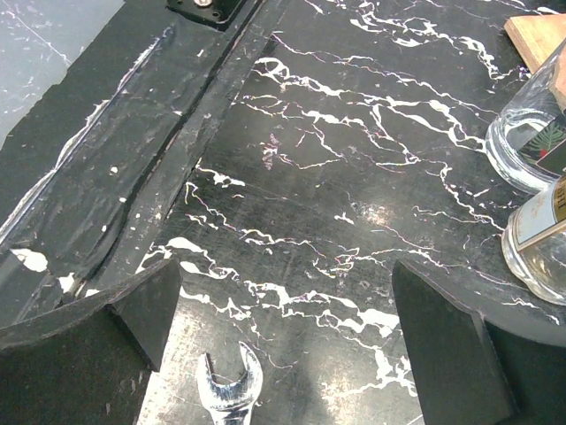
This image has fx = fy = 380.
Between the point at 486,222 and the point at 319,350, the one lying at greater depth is the point at 486,222.
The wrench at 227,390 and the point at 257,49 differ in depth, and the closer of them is the wrench at 227,390.
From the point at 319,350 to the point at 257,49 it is 294 mm.
